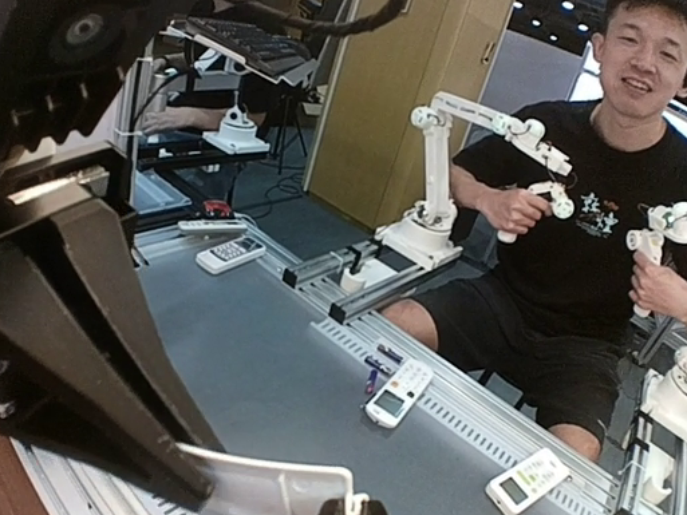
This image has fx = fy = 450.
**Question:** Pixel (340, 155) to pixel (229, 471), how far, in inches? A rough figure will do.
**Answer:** 116 inches

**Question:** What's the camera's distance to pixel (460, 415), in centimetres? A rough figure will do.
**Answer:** 60 centimetres

